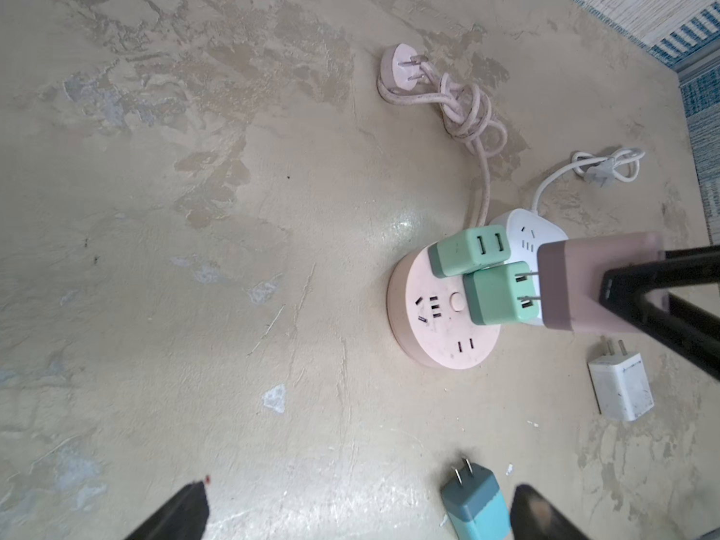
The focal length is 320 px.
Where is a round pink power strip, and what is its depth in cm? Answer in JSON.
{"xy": [437, 335], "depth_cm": 25.4}
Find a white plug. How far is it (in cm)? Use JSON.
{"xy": [401, 73], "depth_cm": 29.3}
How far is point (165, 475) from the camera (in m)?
0.192
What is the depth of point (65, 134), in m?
0.200
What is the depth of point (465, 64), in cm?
36.7
